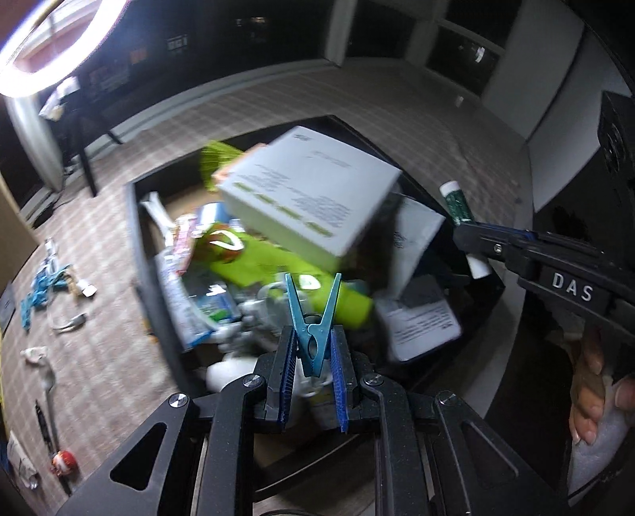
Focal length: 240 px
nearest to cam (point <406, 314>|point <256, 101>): Point <406, 314>
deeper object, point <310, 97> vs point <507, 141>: Point <507, 141>
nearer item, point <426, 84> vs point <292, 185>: Point <292, 185>
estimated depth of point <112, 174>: 0.282 meters
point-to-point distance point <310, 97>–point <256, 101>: 0.119 meters
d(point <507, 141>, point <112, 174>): 1.137 meters
